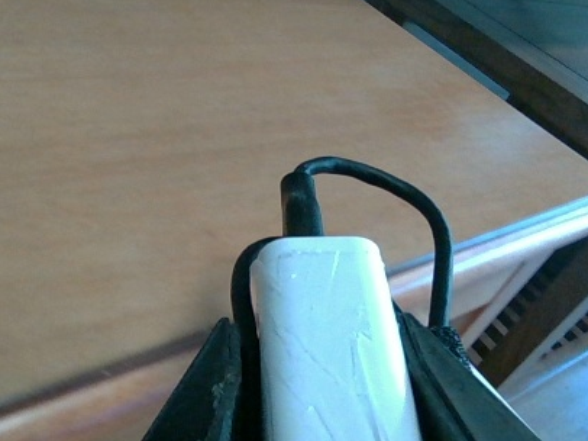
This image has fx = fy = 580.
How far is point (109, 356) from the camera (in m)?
0.167
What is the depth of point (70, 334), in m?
0.168
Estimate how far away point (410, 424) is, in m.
0.073
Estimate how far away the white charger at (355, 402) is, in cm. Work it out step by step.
Physical size: about 2.0 cm
Opposite edges: (263, 407), (413, 399)
Size in the image = sqrt((413 - 263)^2 + (407 - 399)^2) = 150 px
Depth = focal length * physical size / size in the image = 580 * 2.0 / 150 = 7.7 cm
